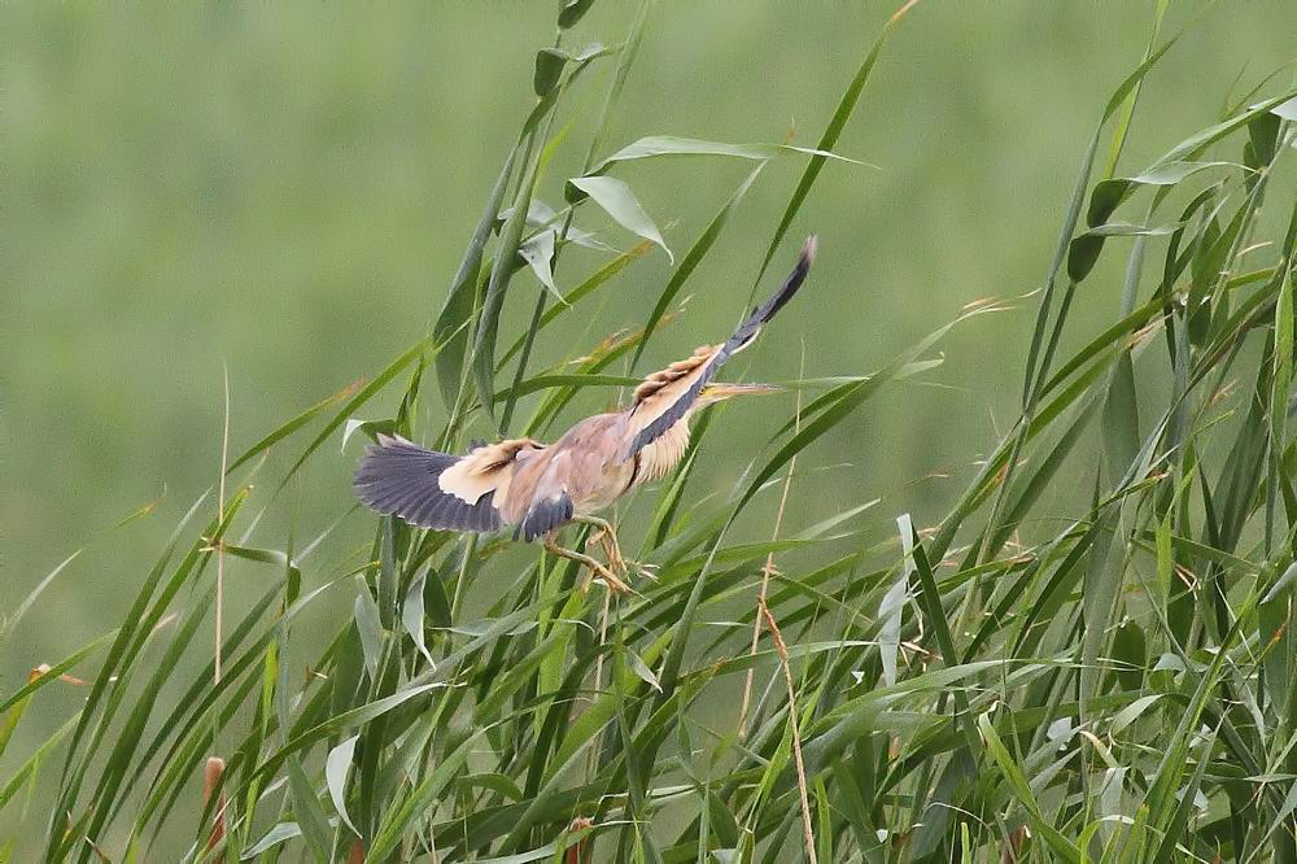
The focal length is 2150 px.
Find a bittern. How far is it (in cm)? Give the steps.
Location: (572, 458)
Endpoints: (381, 513), (809, 267)
Size in the image = √((809 - 381)² + (513 - 267)²) = 494 px
Actual size ≈ 35.0 cm
Depth = focal length · actual size / size in the image = 2150 · 35.0 / 494 = 152.3 cm
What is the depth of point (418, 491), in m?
1.527
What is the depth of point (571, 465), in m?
1.532
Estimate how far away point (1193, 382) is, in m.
1.715
